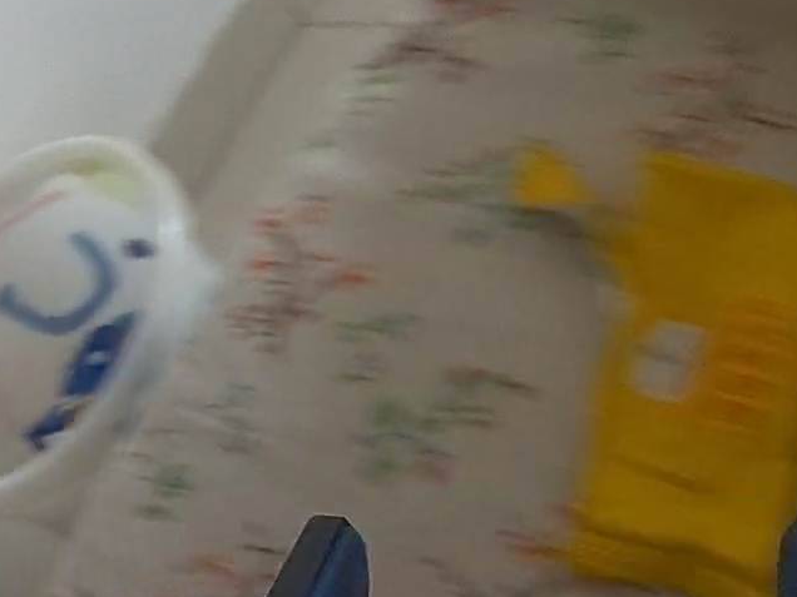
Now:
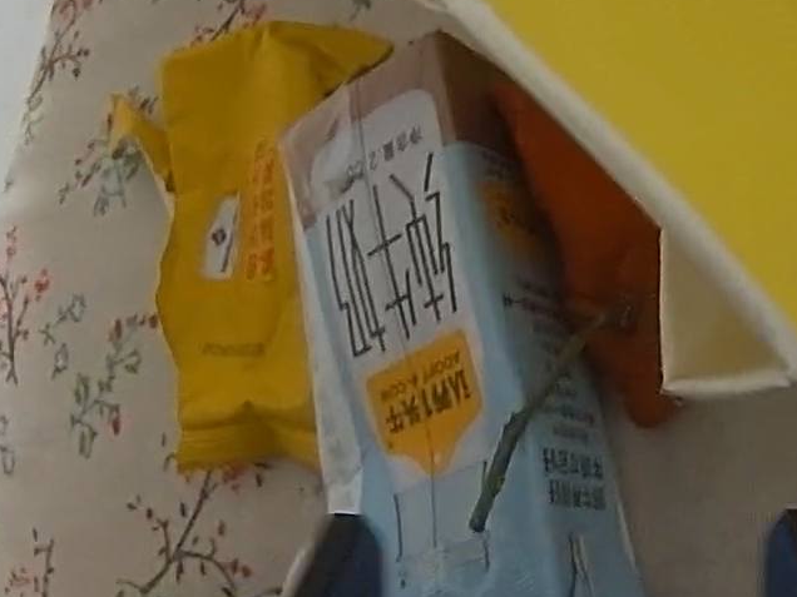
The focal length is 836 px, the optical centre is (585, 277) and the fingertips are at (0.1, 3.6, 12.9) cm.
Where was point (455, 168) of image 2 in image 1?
out of view
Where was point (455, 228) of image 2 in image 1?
out of view
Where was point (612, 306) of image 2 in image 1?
out of view
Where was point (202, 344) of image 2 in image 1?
[621, 453]
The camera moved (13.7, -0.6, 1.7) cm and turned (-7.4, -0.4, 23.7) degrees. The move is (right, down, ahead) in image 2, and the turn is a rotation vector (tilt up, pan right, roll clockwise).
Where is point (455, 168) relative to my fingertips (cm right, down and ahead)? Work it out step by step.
Same point in image 1: out of view, so can't triangulate
Estimated depth ≈ 16.1 cm
Right of the camera = (x - centre x) × depth / focal length = (455 - 585) × 16.1 / 836 = -2.5 cm
Down from the camera = (y - centre y) × depth / focal length = (168 - 277) × 16.1 / 836 = -2.1 cm
Offset = (right, down, depth) - fingertips = (-2.5, -2.1, 16.1) - (0.1, 3.6, 12.9) = (-2.6, -5.7, 3.2) cm
Between the fingers? no
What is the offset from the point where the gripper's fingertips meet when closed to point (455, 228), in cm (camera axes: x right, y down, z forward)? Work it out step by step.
Same point in image 1: out of view, so can't triangulate
Estimated depth ≈ 15.8 cm
Right of the camera = (x - centre x) × depth / focal length = (455 - 585) × 15.8 / 836 = -2.5 cm
Down from the camera = (y - centre y) × depth / focal length = (228 - 277) × 15.8 / 836 = -0.9 cm
Offset = (right, down, depth) - fingertips = (-2.5, -0.9, 15.8) - (0.1, 3.6, 12.9) = (-2.6, -4.5, 2.9) cm
Between the fingers? no
